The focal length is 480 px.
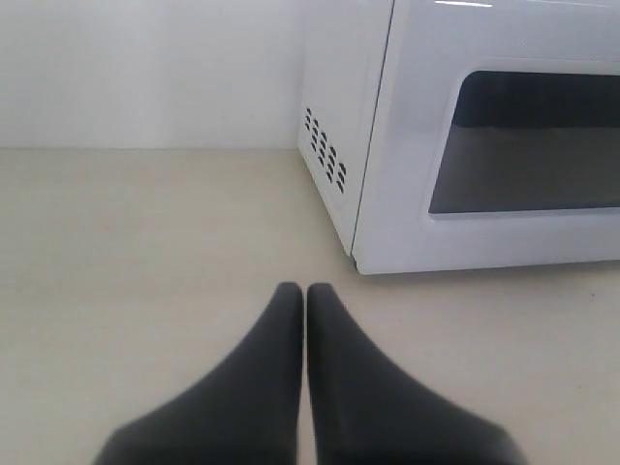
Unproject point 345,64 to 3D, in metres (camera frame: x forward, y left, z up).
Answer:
(0.429, -0.033, 0.131)

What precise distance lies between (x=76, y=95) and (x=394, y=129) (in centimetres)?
40.8

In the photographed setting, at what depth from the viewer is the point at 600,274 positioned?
0.462m

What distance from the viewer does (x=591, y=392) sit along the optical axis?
33.6 centimetres

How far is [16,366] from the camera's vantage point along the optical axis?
1.036 ft

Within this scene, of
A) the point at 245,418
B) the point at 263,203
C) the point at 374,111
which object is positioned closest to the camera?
the point at 245,418

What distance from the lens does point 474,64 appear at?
0.330 metres

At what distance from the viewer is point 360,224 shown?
407mm

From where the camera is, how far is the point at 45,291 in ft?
1.248

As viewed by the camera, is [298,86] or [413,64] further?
[298,86]

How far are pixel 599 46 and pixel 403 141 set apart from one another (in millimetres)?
154

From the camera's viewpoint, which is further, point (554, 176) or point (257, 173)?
point (257, 173)

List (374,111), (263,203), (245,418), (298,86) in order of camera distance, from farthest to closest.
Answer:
(298,86) > (263,203) > (374,111) > (245,418)

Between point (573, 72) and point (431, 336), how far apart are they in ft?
0.731

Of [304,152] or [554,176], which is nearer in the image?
[554,176]

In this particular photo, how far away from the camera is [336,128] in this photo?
464 millimetres

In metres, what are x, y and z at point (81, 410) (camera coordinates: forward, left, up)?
(0.292, 0.137, -0.121)

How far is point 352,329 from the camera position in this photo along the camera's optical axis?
0.090 metres

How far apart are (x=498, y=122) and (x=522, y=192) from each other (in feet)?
0.252

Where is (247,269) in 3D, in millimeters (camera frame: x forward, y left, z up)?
(424, 54, -52)

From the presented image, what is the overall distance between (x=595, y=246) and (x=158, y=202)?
436 mm

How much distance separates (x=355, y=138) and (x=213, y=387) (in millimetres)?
359

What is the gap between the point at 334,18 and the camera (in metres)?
0.454
